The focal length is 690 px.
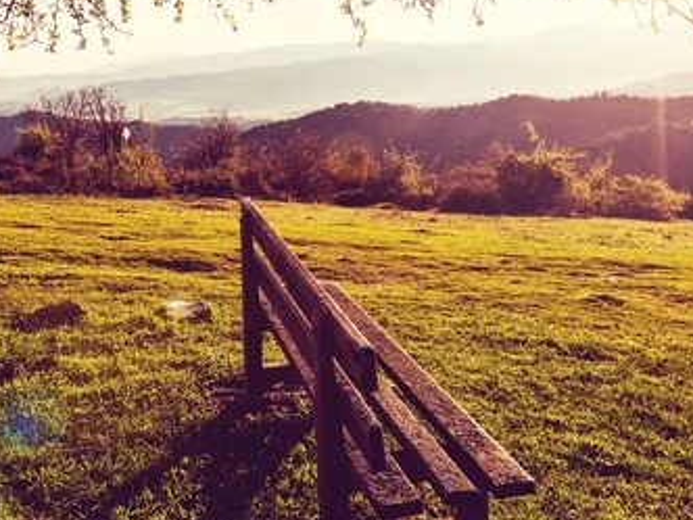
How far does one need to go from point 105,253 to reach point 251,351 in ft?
27.0

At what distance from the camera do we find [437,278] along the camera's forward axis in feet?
43.9

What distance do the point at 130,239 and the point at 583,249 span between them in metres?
11.3

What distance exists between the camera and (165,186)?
2711 cm

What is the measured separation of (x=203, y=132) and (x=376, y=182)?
30.1 feet

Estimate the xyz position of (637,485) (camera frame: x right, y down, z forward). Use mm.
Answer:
(2210, 1718, 5715)

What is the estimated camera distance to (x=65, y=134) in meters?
30.5

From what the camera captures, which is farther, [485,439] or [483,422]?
[483,422]

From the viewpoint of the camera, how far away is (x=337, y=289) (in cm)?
687

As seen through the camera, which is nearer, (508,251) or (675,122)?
(508,251)

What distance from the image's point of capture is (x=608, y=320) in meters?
10.9

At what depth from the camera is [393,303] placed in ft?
36.2

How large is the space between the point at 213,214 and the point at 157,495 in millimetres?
17075

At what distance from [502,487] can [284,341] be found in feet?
8.48

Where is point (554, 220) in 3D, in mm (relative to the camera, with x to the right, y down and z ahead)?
(7480, -1491, 26201)

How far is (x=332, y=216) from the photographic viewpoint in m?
23.4

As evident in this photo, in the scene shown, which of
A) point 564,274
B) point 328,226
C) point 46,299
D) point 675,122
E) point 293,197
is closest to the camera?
point 46,299

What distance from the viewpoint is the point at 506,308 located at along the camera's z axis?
37.2 feet

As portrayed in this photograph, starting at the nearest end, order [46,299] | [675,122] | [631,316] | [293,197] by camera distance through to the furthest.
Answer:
1. [46,299]
2. [631,316]
3. [293,197]
4. [675,122]

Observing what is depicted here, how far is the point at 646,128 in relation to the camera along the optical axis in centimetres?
7789

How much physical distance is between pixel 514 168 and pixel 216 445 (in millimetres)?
26947

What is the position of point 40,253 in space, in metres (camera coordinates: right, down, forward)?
(-5.97, -0.12, 13.05)

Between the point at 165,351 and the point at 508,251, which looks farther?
the point at 508,251
